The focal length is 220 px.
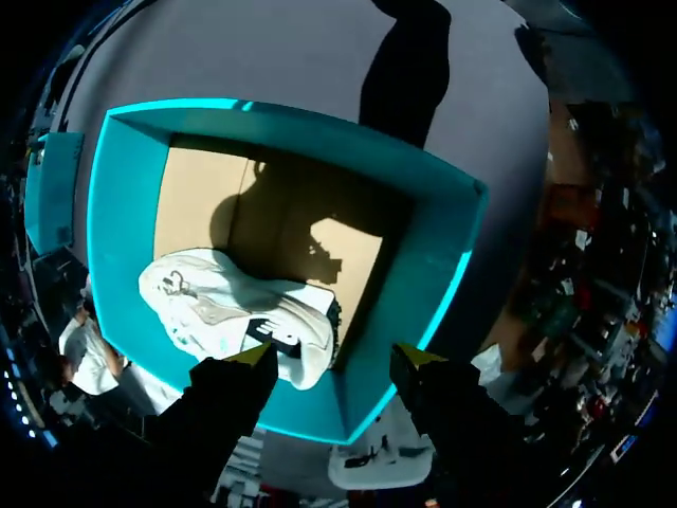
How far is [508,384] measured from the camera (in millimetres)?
1385

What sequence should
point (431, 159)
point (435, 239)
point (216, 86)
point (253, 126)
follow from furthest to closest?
1. point (216, 86)
2. point (435, 239)
3. point (253, 126)
4. point (431, 159)

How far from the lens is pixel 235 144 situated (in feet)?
0.782

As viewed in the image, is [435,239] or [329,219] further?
[329,219]

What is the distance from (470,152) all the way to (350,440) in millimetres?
400

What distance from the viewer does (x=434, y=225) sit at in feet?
0.637

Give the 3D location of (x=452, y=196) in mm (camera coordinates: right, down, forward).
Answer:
(97, -53, 164)

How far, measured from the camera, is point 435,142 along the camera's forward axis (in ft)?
0.797

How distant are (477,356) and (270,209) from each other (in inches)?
65.06

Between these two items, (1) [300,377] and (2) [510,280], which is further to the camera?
(2) [510,280]

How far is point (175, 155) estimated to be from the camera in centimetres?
23.6

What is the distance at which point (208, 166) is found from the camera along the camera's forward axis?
0.244 meters

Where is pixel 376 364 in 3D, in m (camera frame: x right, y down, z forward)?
(0.043, 0.113, 0.219)

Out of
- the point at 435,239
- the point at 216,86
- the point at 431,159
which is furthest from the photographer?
the point at 216,86

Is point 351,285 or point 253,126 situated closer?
point 253,126

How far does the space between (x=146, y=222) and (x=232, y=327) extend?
0.228 meters

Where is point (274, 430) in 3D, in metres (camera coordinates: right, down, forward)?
(-0.069, 0.191, 0.190)

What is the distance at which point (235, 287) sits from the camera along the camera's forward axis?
22.8cm

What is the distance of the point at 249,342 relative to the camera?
259 mm

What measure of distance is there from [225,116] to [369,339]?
281mm

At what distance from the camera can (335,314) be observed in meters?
0.276

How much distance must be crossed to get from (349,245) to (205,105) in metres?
0.217

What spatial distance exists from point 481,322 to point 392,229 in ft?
0.770
